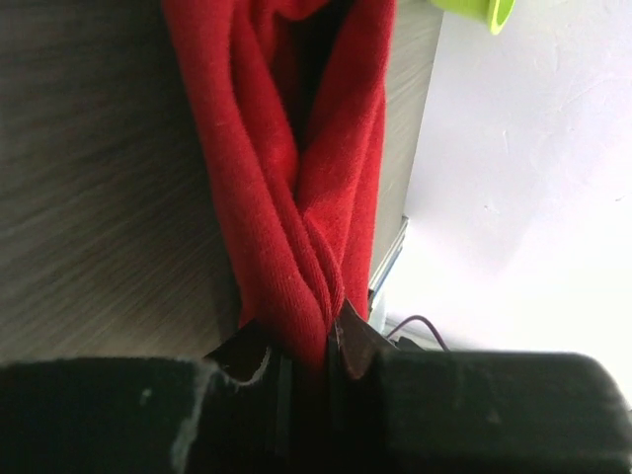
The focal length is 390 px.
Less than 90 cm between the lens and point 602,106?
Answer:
yes
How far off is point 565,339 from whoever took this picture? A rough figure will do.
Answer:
72 cm
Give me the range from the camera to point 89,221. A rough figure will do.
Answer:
13 cm
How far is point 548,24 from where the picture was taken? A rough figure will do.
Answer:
51 cm
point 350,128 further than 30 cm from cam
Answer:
no
